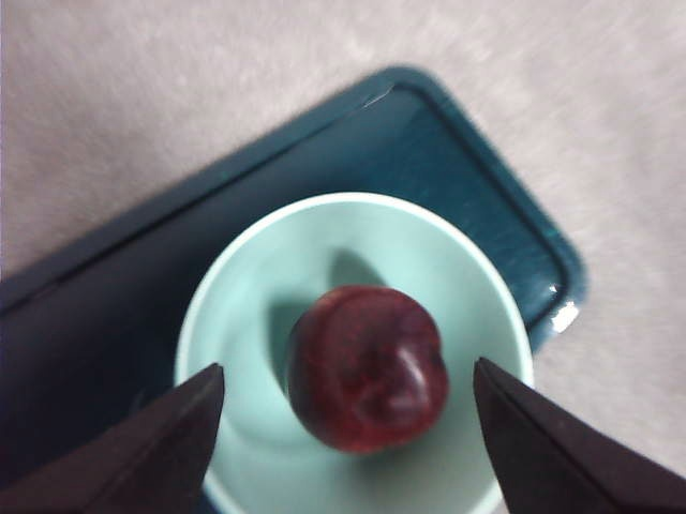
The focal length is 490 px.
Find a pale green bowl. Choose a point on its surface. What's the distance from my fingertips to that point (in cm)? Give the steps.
Where the fingertips would meet: pixel (355, 374), depth ~ 12.3 cm
Pale green bowl: pixel (269, 269), depth ~ 20.2 cm
Forward = object depth - fingertip depth = 20.2 - 12.3 = 7.9 cm
Right of the fingertips ~ -3.5 cm
Down from the fingertips ~ -2.5 cm
Straight-line distance = sqrt(forward**2 + right**2 + down**2) = sqrt(7.9**2 + (-3.5)**2 + (-2.5)**2) = 9.0 cm
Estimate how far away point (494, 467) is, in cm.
10.9
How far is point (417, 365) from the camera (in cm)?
16.0
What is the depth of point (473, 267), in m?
0.196
